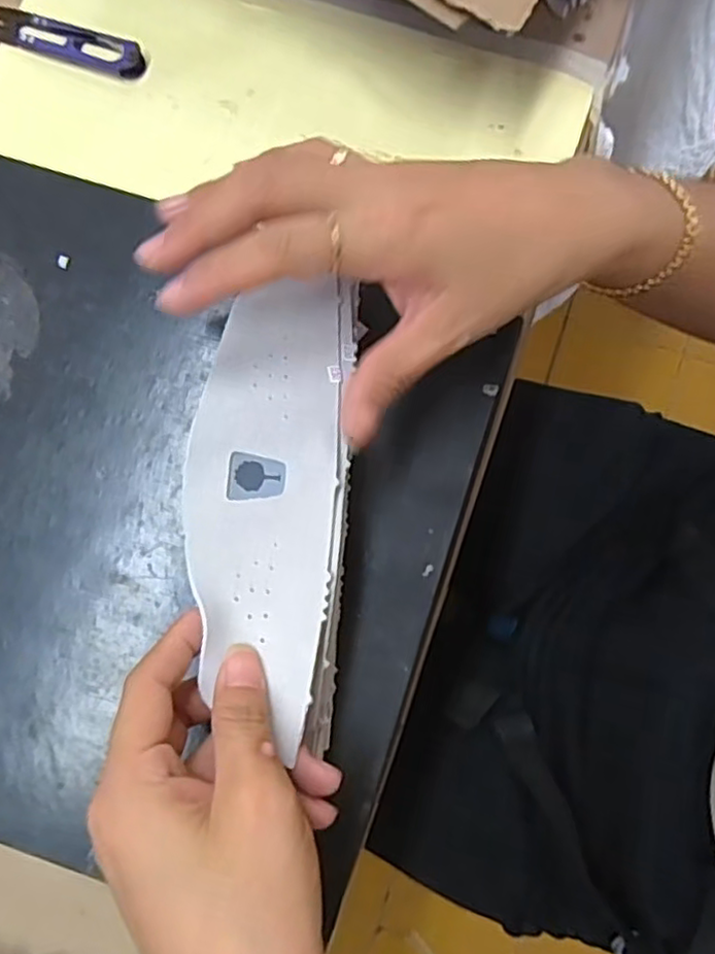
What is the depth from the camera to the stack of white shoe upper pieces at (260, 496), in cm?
25.9
